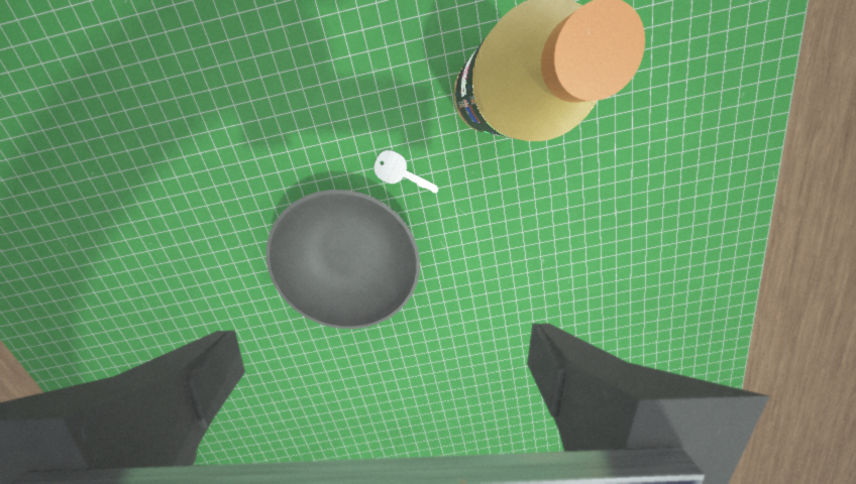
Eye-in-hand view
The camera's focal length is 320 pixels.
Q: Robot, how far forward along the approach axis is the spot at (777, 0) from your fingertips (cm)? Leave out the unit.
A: 20.6
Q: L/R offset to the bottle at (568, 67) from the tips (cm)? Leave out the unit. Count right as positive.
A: 6.2
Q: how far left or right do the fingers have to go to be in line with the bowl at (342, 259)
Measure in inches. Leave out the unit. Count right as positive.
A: -2.5
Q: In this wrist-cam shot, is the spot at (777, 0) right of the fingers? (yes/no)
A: yes
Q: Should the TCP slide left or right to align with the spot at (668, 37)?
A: right
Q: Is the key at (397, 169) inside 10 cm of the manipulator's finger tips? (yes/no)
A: no
